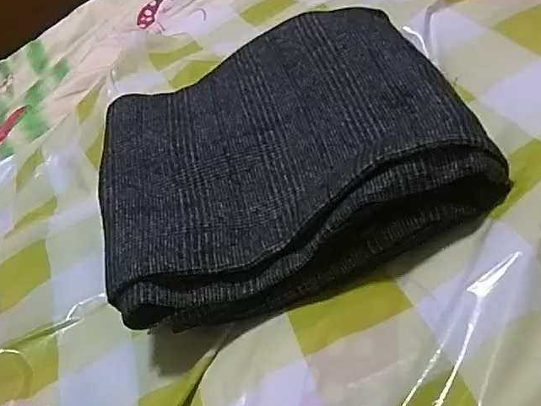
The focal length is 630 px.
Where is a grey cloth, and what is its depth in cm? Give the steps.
Location: (323, 151)
Edges: (104, 249), (452, 88)
Size in the image = √((452 − 104)² + (249 − 88)²) = 383 px
Physical size ≈ 21.1 cm
Distance = focal length × physical size ÷ size in the image = 630 × 21.1 ÷ 383 = 34.7 cm
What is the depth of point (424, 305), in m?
0.28
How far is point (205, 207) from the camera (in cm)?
35.6
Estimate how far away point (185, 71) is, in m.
0.56
